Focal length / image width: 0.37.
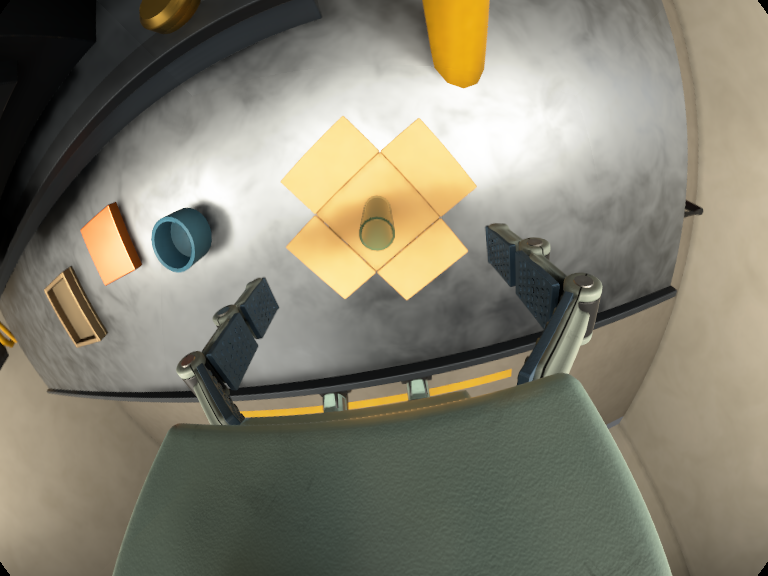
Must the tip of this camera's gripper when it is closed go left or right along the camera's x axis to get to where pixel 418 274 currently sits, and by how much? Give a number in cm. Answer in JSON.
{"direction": "right", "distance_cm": 4.3}

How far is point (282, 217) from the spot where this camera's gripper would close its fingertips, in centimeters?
16.1

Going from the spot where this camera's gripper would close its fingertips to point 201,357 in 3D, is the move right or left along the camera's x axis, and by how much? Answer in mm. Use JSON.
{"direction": "left", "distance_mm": 76}

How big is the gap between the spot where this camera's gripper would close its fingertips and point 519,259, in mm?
84

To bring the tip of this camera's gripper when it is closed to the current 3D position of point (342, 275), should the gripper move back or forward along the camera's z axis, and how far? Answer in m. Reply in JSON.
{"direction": "forward", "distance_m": 0.138}

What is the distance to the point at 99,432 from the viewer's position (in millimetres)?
1438

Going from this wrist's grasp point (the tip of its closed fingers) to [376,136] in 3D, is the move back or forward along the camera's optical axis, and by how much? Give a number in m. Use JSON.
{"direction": "forward", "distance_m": 0.073}

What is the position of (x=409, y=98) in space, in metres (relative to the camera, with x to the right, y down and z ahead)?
(0.024, -0.177, 0.225)

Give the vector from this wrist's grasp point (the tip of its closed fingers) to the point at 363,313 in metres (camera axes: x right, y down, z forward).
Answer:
(-0.019, 0.042, 0.168)

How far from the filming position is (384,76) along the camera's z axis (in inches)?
8.41

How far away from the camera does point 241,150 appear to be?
0.241 metres

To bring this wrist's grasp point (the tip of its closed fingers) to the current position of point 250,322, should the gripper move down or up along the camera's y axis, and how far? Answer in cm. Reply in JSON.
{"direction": "down", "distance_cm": 3.1}

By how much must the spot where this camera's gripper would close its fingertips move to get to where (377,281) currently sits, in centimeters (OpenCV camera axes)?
(-0.2, 0.5, 14.8)

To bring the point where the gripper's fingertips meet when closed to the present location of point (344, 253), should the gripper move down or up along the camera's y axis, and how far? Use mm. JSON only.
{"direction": "up", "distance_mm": 24}

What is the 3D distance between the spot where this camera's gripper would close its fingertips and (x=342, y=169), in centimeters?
13.5

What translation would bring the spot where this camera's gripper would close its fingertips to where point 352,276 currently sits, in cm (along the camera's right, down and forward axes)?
(-2.9, -0.1, 13.9)

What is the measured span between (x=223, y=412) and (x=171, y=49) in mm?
250

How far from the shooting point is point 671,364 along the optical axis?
4.535 ft

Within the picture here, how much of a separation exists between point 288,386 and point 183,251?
24.0 centimetres

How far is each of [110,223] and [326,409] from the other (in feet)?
2.292
